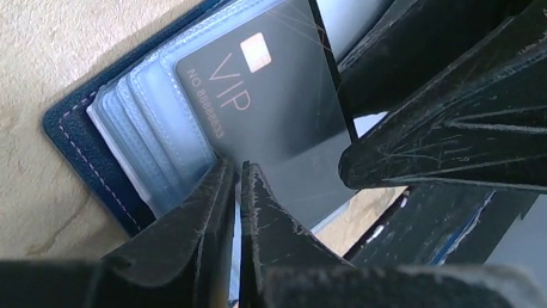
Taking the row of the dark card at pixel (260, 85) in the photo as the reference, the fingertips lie below it.
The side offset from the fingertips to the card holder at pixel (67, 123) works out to 1.7 in to the left.
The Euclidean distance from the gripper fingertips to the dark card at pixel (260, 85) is 1.1 in.
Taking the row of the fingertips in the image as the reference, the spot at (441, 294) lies below it.
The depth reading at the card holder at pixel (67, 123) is 4.9 in.
